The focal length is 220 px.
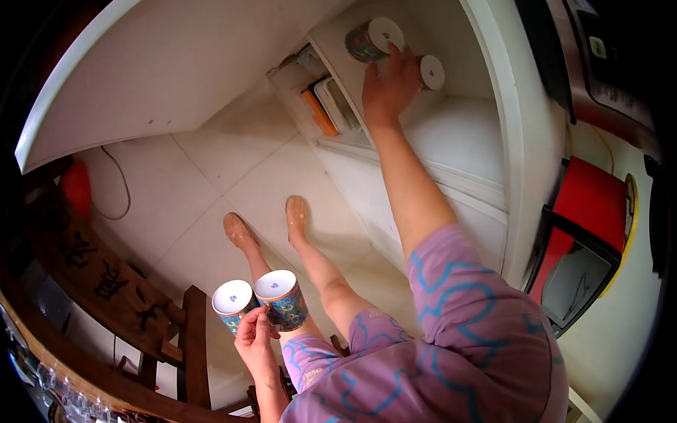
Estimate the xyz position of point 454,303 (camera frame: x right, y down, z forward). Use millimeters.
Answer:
(120, 92, 191)

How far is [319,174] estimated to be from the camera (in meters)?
1.020

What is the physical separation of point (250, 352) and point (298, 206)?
724mm

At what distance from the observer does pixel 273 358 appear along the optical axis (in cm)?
29.1

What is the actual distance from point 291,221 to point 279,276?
0.557m

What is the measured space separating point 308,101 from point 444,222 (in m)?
0.619

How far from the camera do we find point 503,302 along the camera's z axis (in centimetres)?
14.4

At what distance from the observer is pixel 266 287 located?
39.3cm

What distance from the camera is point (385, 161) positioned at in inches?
13.36

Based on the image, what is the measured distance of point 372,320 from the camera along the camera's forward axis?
1.819 feet

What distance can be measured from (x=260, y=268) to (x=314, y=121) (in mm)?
612

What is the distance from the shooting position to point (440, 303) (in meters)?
0.207

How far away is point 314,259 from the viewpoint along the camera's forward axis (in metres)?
0.845

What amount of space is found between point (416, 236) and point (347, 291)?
18.38 inches

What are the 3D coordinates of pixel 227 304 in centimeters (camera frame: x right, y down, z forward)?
(-20.5, 17.2, 35.3)

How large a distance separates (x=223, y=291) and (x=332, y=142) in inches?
23.93

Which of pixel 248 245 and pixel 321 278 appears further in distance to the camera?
pixel 248 245

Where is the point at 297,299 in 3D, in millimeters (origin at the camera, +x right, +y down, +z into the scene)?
(-75, 163, 387)

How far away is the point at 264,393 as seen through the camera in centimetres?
25.8
